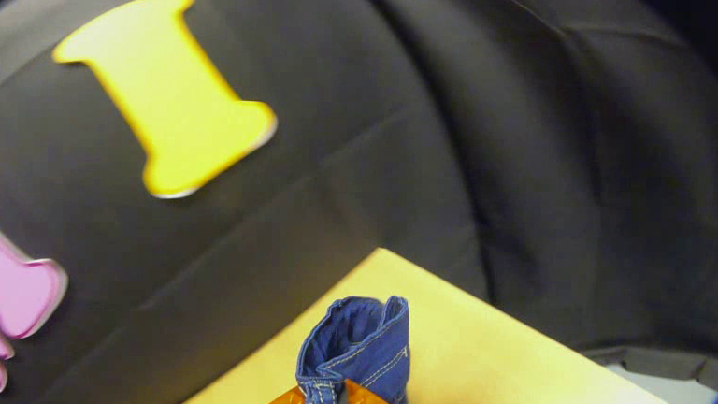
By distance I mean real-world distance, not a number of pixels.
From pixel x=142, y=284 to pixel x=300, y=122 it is 13 inches.
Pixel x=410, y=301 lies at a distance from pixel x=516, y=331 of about 7 inches.
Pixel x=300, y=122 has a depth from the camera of 15 inches.
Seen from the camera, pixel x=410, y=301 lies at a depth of 17 inches.
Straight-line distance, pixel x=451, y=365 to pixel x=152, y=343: 16 inches.
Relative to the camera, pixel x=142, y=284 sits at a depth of 12 inches.
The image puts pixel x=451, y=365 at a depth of 12 inches.
